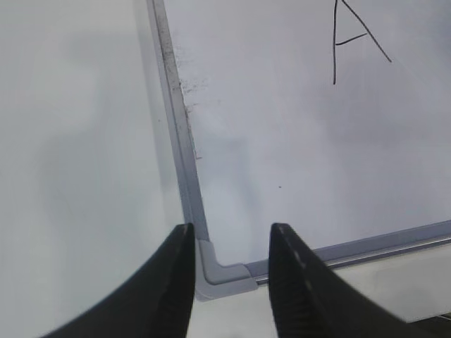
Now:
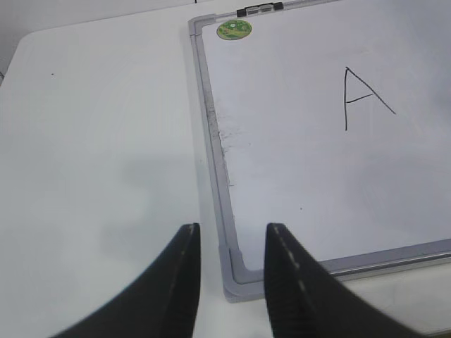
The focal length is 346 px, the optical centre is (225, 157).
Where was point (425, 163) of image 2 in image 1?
[420, 128]
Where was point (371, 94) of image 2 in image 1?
[365, 33]
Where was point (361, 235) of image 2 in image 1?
[346, 220]
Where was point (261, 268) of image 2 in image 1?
[236, 263]
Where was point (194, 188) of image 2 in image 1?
[153, 161]
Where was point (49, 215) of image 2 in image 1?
out of view
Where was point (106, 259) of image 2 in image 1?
[49, 256]
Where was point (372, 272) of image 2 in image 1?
[356, 262]
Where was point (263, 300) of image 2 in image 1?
[238, 298]
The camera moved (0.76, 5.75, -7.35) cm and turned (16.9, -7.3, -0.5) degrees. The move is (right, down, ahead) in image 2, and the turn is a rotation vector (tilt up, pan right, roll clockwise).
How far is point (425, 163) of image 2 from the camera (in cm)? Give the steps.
Match in image 1: (420, 128)
Lens distortion: small
With the camera's turn undone = (420, 128) rotated by (-16.9, 7.3, 0.5) degrees = (488, 236)
Shift in y = 236 - 163 = 73 px
Pixels from centre = 236 - 157 = 79 px
Depth = (focal length * move down - pixels from centre * move ahead) / shift = (346 * 5.75 - 79 * (-7.35)) / 73 = (1989.5 - (-580.65)) / 73 = 2570.15 / 73 = 35.2 cm
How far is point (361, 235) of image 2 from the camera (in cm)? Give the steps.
Match in image 1: (346, 220)
Lens distortion: small
With the camera's turn undone = (346, 220) rotated by (-16.9, 7.3, 0.5) degrees = (414, 344)
Shift in y = 344 - 235 = 109 px
Pixels from centre = 344 - 157 = 187 px
Depth = (focal length * move down - pixels from centre * move ahead) / shift = (346 * 5.75 - 187 * (-7.35)) / 109 = (1989.5 - (-1374.45)) / 109 = 3363.95 / 109 = 30.9 cm
